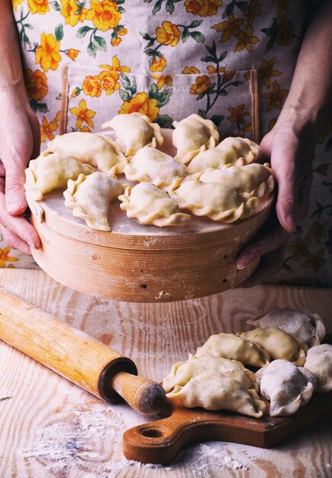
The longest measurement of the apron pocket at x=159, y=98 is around 209 millimetres.
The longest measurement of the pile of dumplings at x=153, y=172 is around 227 millimetres.
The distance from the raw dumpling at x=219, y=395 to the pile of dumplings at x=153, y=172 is 219 millimetres.
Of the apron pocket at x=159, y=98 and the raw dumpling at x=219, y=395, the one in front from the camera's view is the raw dumpling.
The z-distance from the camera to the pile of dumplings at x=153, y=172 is 992 millimetres.
